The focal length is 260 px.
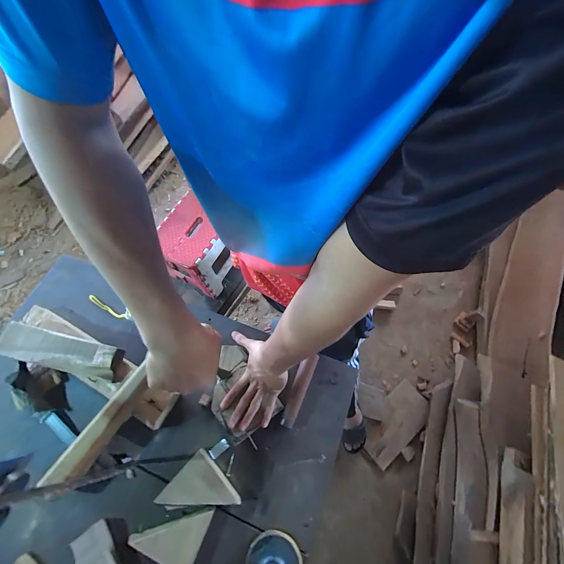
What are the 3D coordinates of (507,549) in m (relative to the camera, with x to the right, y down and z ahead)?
(0.665, 0.790, 0.772)

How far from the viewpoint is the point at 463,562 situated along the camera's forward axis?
0.814 m

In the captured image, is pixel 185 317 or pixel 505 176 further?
pixel 185 317

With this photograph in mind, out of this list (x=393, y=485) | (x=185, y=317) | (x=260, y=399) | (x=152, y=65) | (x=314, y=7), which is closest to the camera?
(x=314, y=7)

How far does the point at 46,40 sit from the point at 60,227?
193.9 centimetres

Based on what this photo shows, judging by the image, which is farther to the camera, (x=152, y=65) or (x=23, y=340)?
(x=23, y=340)

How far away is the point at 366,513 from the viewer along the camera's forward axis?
39.59 inches

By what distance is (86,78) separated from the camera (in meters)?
0.214

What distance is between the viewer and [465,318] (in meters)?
1.263

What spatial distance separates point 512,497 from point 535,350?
625mm

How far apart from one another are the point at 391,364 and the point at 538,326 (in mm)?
652

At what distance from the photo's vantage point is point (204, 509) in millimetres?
461

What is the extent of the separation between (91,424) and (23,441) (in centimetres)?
16.3

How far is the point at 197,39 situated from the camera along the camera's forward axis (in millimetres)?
158

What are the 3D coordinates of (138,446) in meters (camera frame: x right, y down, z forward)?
(-0.276, 0.316, 0.502)

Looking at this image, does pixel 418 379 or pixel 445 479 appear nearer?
pixel 445 479

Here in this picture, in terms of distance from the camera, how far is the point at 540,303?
3.921 feet

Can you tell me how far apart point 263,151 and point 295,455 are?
520mm

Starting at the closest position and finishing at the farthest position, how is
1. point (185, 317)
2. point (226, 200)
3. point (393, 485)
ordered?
point (185, 317), point (226, 200), point (393, 485)

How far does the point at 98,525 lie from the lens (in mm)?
455

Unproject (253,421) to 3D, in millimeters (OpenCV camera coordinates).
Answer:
(-54, 265, 498)

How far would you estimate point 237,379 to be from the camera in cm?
52.8

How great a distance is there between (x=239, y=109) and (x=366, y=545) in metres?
1.361
